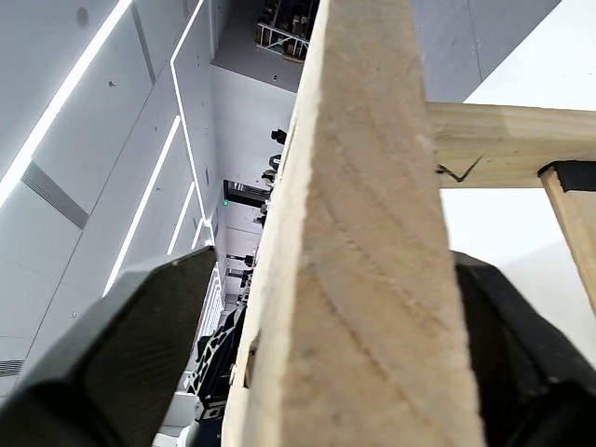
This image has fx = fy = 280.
Distance, the spot at pixel (89, 336) to the spot at pixel (161, 288)? Use mm. No need to be exact.
Answer:
17
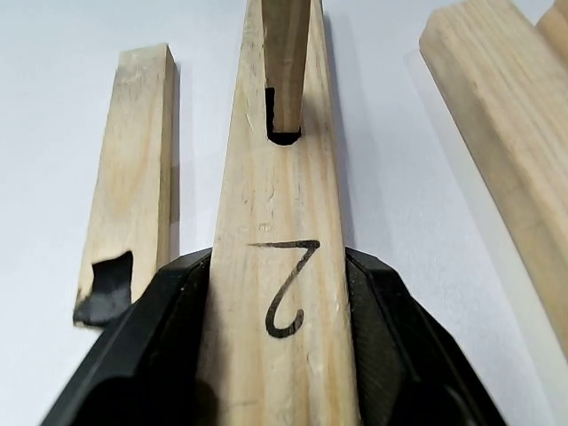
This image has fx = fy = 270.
Distance, the spot at pixel (272, 213) to the loose short crossbar seen at (133, 169)? Use mm. No need to be exact.
Answer:
60
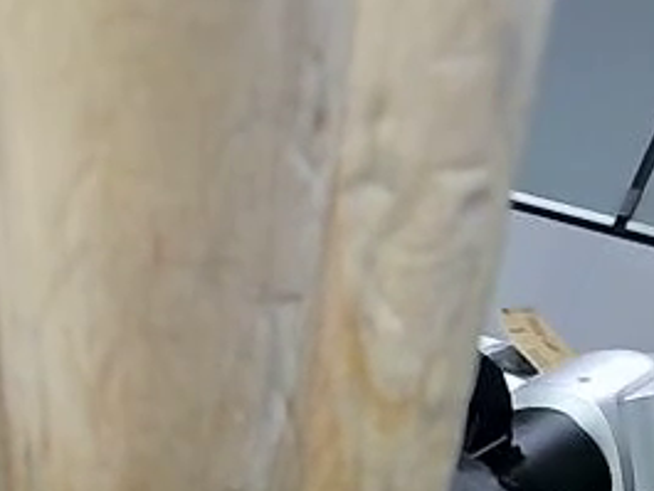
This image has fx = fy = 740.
Distance, the spot at pixel (440, 423) to the spot at pixel (583, 376)? Use mm. No need to be exact.
Answer:
303
